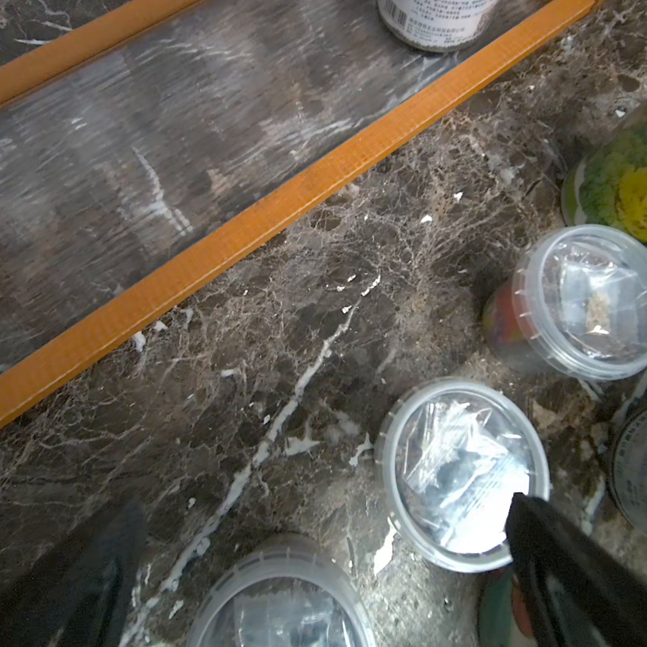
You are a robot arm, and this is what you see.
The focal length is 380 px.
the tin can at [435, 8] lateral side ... Right
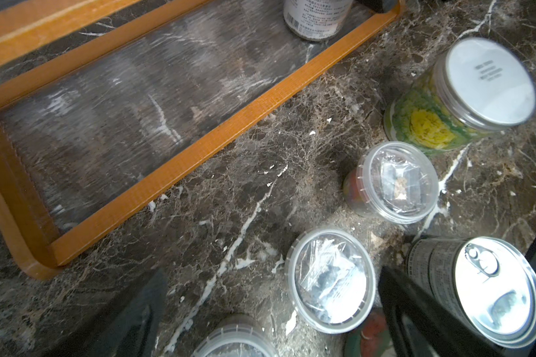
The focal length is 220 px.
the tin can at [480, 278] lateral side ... Right
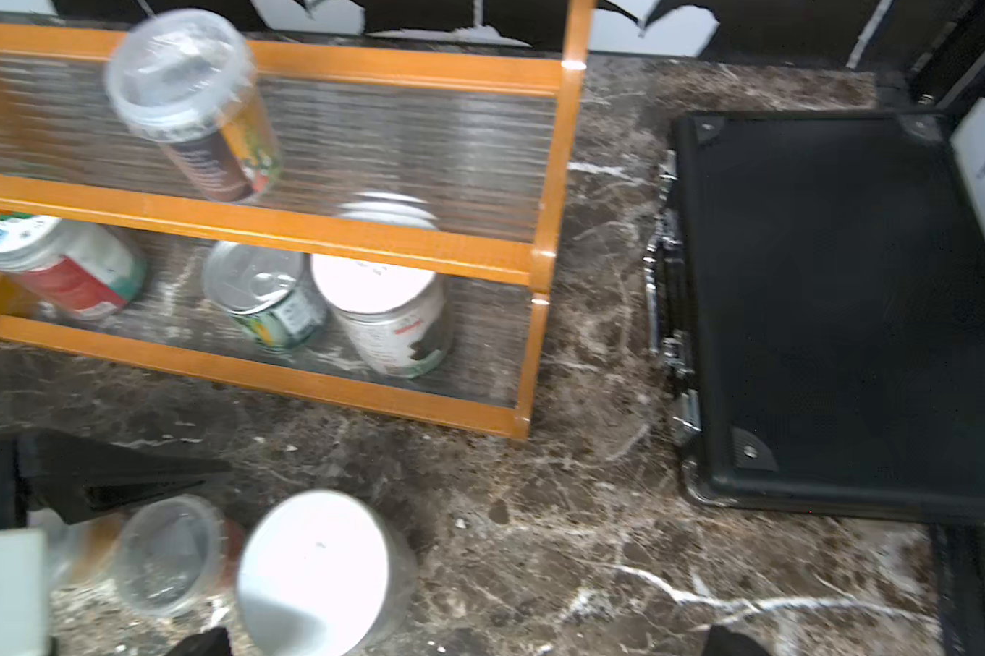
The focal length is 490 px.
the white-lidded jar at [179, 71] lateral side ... Left
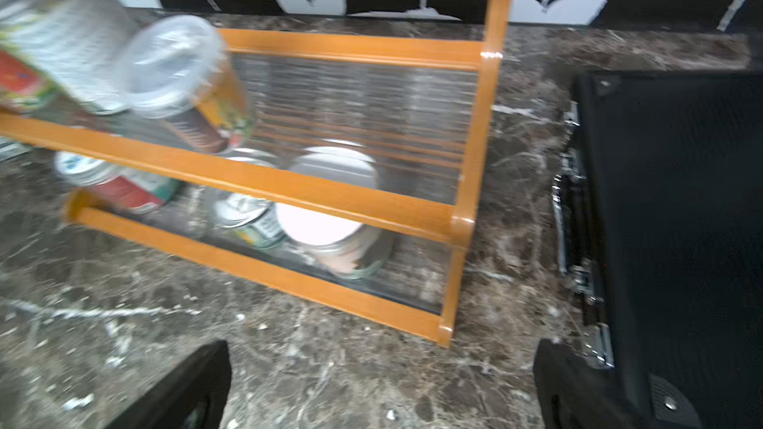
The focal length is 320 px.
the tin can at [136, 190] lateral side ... Left
